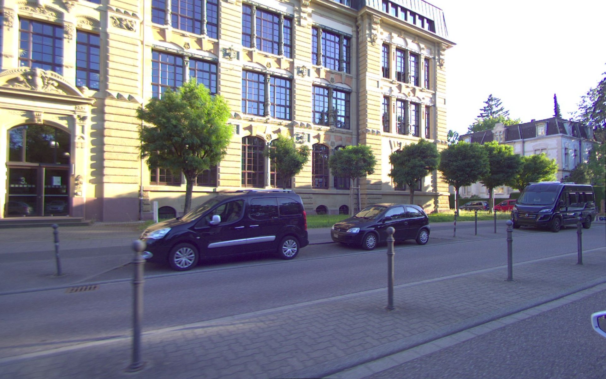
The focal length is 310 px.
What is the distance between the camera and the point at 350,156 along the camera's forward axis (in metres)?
18.5

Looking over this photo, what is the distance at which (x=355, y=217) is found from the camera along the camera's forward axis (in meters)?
10.4

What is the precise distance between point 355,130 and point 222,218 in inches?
811

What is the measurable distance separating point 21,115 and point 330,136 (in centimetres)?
1889

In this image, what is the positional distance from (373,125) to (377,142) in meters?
1.43

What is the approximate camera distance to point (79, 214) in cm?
1514

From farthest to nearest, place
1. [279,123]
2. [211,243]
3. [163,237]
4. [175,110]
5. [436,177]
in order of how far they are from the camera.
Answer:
[436,177]
[279,123]
[175,110]
[211,243]
[163,237]

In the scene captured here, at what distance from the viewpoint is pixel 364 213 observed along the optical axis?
1179 cm

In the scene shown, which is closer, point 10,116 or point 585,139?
point 10,116

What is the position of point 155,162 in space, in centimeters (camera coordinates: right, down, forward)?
(-641, -122, 1328)

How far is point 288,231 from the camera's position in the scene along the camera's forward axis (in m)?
8.64

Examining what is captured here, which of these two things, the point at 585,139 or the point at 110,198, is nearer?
the point at 110,198

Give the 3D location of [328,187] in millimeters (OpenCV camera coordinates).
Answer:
(1882, -364, 24963)

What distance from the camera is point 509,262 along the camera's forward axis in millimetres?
7010

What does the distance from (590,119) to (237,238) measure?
68132 mm

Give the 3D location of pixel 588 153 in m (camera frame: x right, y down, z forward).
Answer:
(40.51, -5.27, 44.42)

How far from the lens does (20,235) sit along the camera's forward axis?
36.1 ft

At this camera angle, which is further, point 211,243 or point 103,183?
point 103,183

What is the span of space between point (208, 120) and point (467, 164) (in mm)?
19161

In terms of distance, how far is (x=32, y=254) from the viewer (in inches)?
312

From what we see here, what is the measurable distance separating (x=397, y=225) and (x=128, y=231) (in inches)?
414

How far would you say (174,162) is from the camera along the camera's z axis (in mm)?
13123

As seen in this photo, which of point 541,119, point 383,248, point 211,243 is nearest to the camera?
point 211,243
